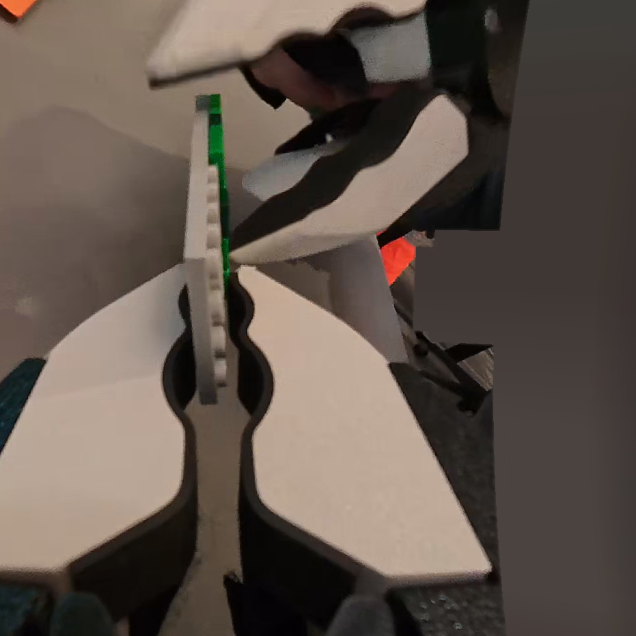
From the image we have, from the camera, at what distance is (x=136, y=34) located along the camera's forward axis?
12.87 inches

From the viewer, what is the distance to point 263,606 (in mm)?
182

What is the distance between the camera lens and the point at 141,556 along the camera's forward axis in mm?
66

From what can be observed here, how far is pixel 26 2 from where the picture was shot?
0.754 feet

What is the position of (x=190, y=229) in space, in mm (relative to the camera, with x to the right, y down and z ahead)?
(-22, -15, 88)

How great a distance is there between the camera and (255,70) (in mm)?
215

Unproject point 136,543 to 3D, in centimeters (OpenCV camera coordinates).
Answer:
(-2.3, 2.7, 6.4)

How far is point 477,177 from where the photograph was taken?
0.20 meters

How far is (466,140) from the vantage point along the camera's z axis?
18.7 centimetres

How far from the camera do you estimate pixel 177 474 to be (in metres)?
0.07

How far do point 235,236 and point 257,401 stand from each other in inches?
2.33

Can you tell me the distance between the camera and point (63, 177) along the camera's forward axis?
20.3 centimetres

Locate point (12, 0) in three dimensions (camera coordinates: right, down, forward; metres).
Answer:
(-0.137, -0.142, 0.221)
